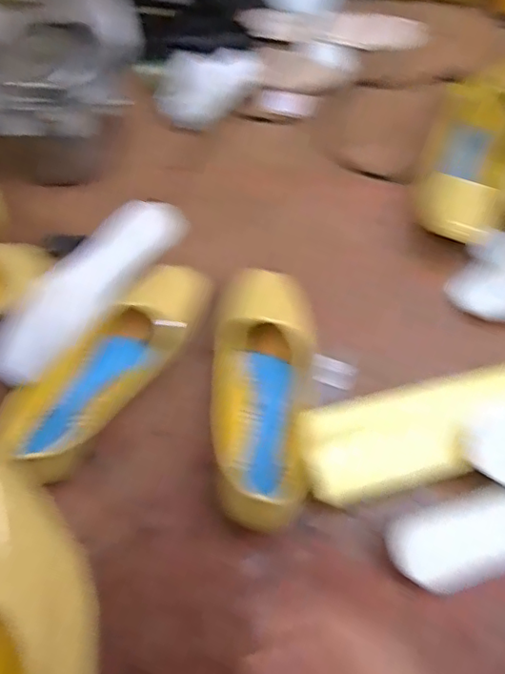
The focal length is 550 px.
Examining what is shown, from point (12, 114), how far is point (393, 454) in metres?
0.493

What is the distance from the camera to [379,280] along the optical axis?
0.583 m

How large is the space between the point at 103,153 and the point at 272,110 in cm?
22.4

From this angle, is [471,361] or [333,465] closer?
[333,465]

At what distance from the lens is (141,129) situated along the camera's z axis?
655mm

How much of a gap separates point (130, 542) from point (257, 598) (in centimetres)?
11.7

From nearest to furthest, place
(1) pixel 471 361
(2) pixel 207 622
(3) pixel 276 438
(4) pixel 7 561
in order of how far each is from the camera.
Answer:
(4) pixel 7 561 → (2) pixel 207 622 → (3) pixel 276 438 → (1) pixel 471 361

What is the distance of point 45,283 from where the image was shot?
0.541 metres

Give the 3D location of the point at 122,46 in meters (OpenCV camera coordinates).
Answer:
(-0.148, -0.331, 0.614)

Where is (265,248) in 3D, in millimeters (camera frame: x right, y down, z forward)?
(13, -93, 575)

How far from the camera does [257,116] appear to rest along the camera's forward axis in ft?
2.303

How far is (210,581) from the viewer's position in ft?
1.491

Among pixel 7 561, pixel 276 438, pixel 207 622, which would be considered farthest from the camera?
pixel 276 438

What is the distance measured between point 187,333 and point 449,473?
0.865 ft

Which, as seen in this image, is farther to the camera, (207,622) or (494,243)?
(494,243)

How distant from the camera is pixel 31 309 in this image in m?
0.534

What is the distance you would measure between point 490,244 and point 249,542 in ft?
1.272

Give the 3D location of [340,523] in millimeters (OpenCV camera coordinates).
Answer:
(72, 154, 454)

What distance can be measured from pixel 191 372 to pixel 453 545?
0.271m

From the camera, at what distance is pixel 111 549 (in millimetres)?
465

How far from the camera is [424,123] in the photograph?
673 millimetres

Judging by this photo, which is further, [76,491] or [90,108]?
[90,108]

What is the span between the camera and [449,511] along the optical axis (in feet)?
1.545
